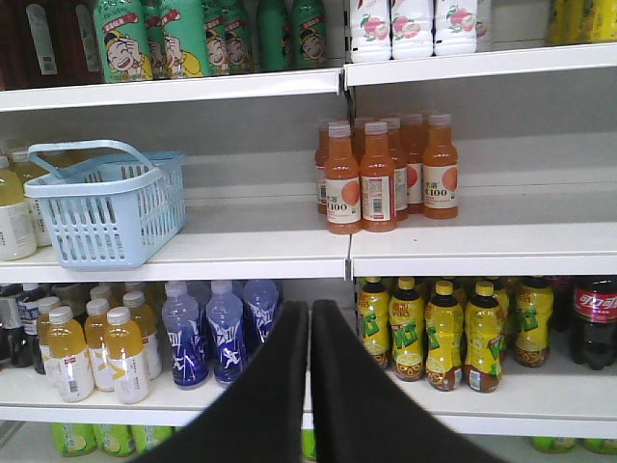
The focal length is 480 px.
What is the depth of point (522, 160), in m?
1.027
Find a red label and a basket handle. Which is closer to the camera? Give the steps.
Red label: at (596, 308), depth: about 88.0 cm
Basket handle: at (31, 153), depth: about 76.6 cm
Compare the depths: 76.6 < 88.0
Answer: basket handle
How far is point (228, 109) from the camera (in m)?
1.084
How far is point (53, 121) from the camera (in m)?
1.143
